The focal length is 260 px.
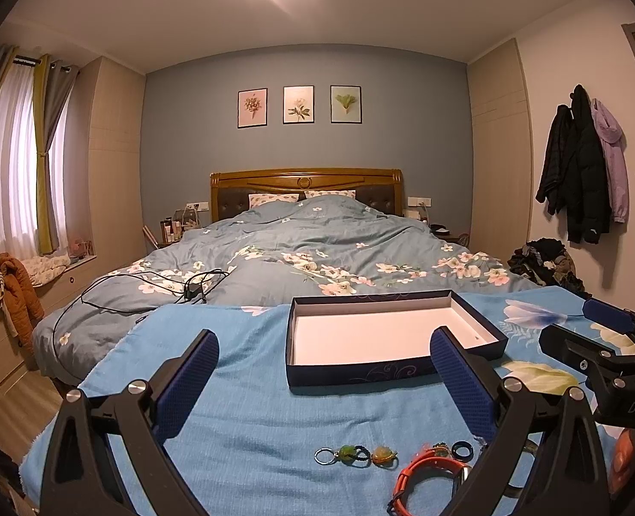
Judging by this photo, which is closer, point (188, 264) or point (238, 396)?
point (238, 396)

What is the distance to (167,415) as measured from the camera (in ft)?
0.207

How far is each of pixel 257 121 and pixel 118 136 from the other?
1462 mm

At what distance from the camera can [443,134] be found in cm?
225.6

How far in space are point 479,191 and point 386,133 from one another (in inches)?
44.50

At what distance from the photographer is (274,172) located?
2336mm

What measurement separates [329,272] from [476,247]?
87.21 inches

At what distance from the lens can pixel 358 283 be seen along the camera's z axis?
0.829m

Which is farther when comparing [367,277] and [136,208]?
[136,208]

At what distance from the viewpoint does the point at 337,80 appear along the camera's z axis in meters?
2.134

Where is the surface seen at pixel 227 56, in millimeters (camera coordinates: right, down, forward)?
(-946, -2083, 2030)

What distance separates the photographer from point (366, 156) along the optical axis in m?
2.345

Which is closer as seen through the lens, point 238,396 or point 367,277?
point 238,396

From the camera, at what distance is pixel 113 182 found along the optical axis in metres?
1.922

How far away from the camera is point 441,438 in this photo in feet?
0.615

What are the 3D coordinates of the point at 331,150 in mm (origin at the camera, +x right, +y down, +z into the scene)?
(129, -1003, 2333)

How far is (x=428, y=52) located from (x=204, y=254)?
282.8 centimetres

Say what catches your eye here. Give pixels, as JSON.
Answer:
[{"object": "green-stone keyring charm", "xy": [356, 454]}]
